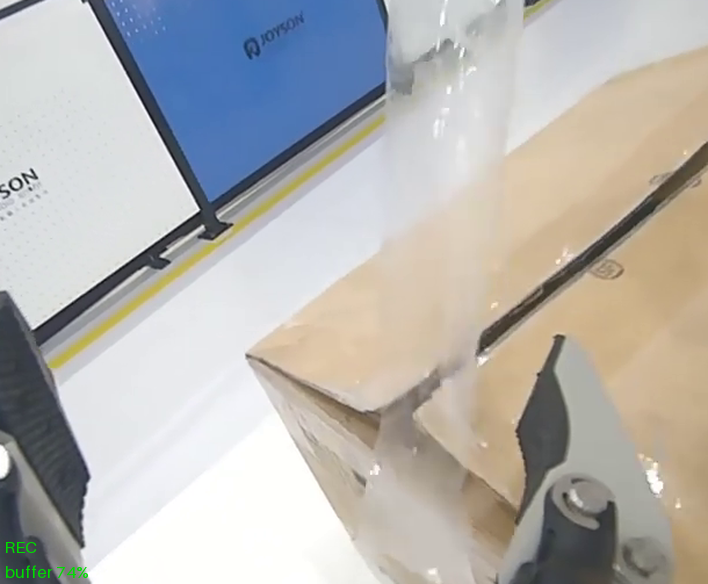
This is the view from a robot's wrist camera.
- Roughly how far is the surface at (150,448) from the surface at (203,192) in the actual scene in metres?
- Around 1.31 m
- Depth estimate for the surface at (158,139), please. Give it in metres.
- Around 2.20 m
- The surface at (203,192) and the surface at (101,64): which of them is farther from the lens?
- The surface at (203,192)
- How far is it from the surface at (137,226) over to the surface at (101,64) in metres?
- Around 0.63 m
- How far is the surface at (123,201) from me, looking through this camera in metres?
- Around 2.13 m
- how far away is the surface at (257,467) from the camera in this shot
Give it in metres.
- Around 0.42 m
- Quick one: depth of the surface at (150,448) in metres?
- Around 1.40 m
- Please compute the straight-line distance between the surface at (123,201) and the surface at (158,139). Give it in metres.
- Around 0.29 m
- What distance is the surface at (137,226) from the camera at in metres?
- Around 2.19 m
